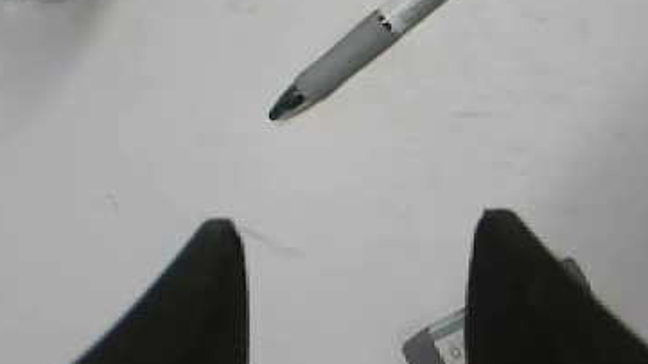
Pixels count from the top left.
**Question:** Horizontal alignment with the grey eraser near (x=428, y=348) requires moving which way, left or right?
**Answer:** Right.

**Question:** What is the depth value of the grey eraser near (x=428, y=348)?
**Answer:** 29.1cm.

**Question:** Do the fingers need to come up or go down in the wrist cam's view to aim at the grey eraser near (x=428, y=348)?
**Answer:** Down.

